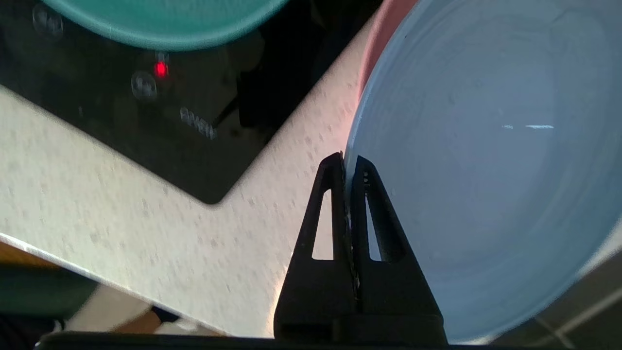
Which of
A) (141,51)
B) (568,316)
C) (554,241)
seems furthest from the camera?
(568,316)

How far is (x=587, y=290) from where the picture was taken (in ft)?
2.11

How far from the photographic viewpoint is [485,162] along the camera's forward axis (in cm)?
18.7

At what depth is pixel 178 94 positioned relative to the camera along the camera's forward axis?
0.549 ft

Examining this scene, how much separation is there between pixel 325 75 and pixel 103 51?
0.370ft

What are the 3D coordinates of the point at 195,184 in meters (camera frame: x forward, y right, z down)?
(0.194, -0.073, 0.004)

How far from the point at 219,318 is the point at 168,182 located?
125mm

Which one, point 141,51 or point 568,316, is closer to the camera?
point 141,51

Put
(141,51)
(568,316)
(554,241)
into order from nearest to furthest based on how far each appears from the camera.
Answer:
(141,51), (554,241), (568,316)

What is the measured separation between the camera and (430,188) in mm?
182

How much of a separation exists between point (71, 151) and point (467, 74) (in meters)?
0.22

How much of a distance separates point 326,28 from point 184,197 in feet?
0.43

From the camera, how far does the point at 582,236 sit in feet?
0.66

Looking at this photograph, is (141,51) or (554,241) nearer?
(141,51)

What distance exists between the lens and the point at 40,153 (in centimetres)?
17.3

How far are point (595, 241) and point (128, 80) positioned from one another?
0.942 ft

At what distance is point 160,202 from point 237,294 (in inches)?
3.69

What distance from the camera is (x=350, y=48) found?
0.571 ft

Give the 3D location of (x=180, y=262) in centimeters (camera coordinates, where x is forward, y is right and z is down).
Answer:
(22.1, -9.4, 5.9)

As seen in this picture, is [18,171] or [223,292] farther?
[223,292]

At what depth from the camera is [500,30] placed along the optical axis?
0.505ft

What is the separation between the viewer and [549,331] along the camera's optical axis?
2.206 ft

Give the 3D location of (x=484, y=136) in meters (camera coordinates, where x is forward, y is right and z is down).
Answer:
(0.180, 0.098, -0.024)
